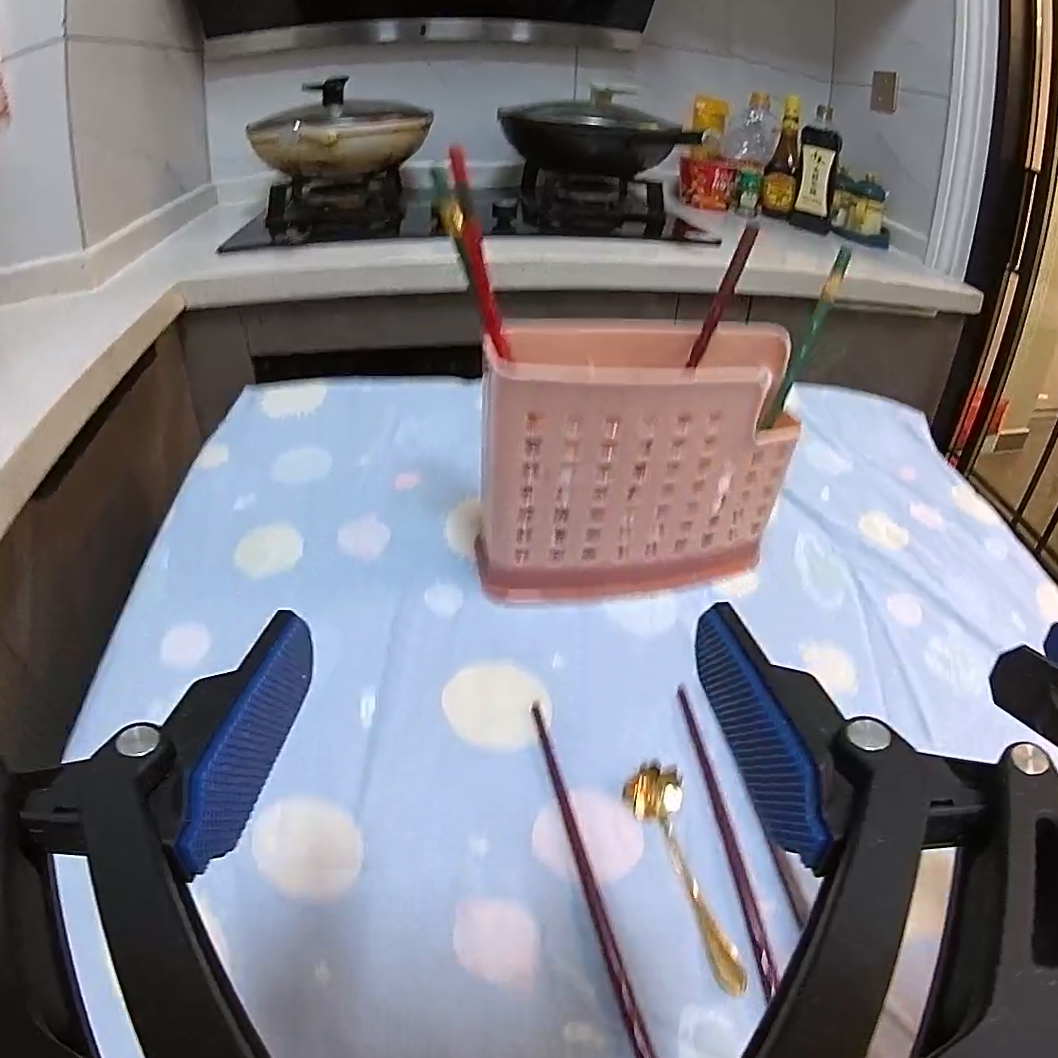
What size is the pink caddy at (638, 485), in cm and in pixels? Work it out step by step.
Real size ≈ 15.8 cm
Edges: (638, 323), (638, 592)
Apparent size = 592 − 323 = 269 px
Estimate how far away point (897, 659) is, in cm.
30.3
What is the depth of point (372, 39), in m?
1.006
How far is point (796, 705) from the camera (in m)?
0.081
